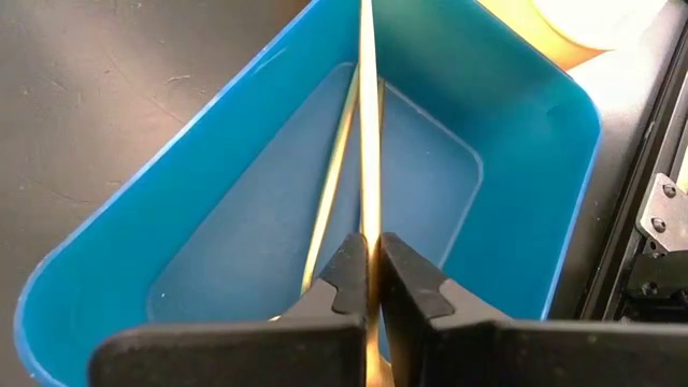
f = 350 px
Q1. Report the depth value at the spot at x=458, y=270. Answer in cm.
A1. Close to 17.4 cm.

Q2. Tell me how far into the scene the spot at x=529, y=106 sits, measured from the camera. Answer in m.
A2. Around 0.174 m.

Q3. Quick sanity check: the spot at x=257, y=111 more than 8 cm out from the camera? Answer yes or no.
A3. Yes.

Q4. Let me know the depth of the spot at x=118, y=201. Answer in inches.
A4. The spot at x=118, y=201 sits about 3.5 in away.

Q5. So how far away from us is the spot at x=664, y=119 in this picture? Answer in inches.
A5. The camera is 10.4 in from the spot at x=664, y=119.

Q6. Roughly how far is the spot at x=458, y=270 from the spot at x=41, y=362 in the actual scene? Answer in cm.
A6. Just about 15.9 cm.

